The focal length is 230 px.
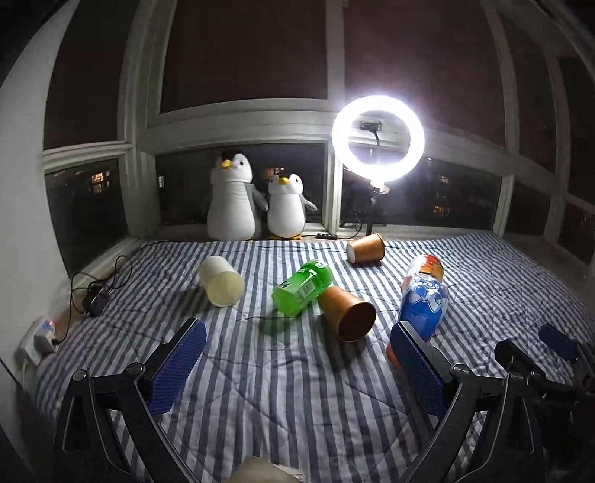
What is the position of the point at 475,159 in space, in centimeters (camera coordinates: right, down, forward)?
(75.3, -39.7, 69.5)

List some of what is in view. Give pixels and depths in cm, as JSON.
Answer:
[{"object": "striped bedspread", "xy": [298, 372], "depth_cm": 29.3}]

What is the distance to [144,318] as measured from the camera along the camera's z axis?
0.360 meters

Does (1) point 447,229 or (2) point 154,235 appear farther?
(1) point 447,229

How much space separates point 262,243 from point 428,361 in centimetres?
63.5

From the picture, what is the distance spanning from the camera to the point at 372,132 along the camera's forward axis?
2.040ft

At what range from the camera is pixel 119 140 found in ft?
1.876

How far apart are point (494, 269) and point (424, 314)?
0.535 metres

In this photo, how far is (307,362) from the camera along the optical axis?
1.012 ft

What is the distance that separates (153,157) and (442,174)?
117.5 centimetres

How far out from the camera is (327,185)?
777mm

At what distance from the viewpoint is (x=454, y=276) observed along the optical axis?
0.518 m

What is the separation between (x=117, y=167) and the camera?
60.9 centimetres

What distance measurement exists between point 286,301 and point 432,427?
0.314m

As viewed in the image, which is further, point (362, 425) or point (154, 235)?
point (154, 235)

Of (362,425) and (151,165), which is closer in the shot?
(362,425)

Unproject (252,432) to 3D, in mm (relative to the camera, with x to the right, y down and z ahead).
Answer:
(-54, 211, 203)

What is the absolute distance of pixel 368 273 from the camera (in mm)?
546
